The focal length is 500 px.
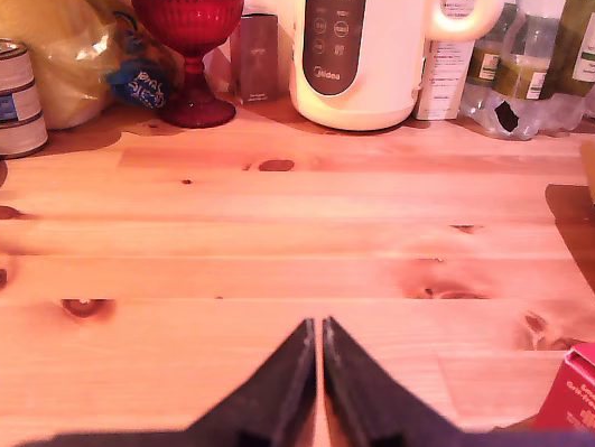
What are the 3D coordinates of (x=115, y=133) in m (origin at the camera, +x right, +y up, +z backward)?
(-0.200, 0.099, -0.560)

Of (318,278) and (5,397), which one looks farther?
(318,278)

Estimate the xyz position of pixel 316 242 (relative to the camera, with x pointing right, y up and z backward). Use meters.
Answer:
(0.015, -0.015, -0.402)

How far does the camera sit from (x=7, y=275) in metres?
0.35

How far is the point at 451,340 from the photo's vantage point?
318 millimetres

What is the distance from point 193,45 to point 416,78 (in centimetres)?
25.0

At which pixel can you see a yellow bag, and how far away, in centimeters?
(49, 27), 50.1 centimeters

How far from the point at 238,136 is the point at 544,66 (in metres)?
0.35

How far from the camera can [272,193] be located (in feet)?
1.53

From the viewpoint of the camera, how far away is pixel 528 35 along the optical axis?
1.836 ft

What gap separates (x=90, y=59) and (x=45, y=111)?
0.07 meters

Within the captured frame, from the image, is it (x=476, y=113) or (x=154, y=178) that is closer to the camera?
(x=154, y=178)

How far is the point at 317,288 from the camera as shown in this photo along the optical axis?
1.162ft

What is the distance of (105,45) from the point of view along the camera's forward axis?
0.55 meters

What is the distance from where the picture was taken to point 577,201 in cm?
47.4

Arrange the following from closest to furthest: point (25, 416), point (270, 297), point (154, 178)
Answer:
point (25, 416) → point (270, 297) → point (154, 178)

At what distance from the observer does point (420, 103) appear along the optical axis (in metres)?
0.62

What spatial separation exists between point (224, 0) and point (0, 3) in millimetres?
209
